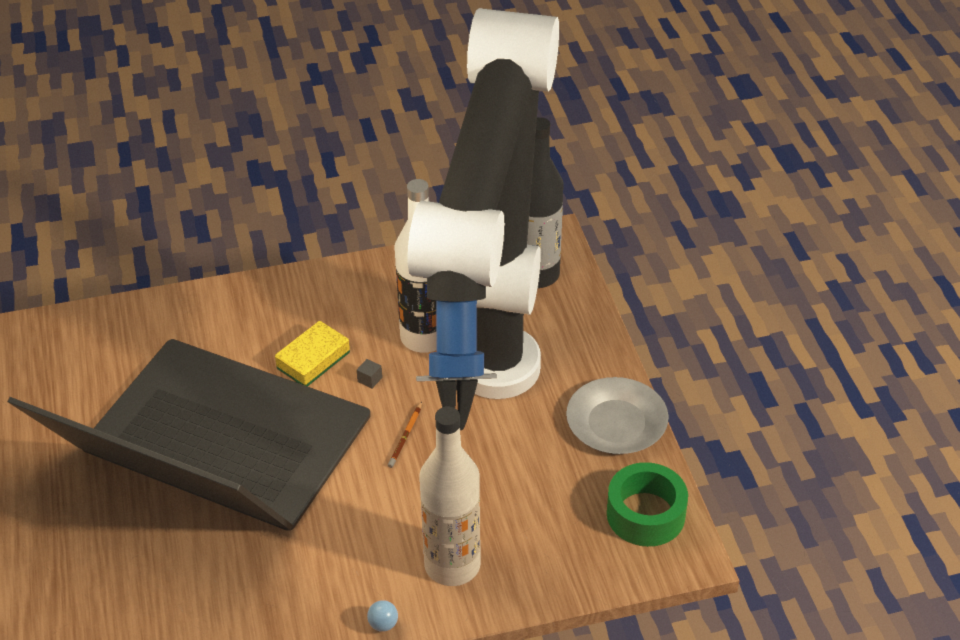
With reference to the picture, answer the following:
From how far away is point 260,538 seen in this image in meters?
2.111

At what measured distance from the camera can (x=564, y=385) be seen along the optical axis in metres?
2.306

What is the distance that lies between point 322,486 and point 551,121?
1.760 metres

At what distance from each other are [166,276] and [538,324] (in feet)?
4.053

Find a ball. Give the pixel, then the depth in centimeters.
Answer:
(382, 615), 197.8 centimeters

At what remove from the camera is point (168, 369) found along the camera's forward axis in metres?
2.319

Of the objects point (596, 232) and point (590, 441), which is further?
point (596, 232)

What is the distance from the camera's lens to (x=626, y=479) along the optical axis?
2.120 m

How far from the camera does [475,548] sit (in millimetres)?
2022

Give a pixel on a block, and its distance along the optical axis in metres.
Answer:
(369, 373), 2.290 metres

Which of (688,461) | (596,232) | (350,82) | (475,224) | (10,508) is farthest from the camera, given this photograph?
(350,82)

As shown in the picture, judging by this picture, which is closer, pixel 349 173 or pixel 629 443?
pixel 629 443

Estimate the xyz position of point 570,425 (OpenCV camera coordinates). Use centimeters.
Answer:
(13.1, 15.3, 222.6)

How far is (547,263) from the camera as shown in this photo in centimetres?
242.0

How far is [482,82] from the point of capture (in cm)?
200.3

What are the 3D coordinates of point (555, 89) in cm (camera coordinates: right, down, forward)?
(18.7, -57.2, 381.8)

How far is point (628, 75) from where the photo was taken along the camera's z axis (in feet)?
12.655

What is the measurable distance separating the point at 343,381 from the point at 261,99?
5.408ft

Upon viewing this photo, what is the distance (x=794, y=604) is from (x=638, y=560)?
2.528 feet
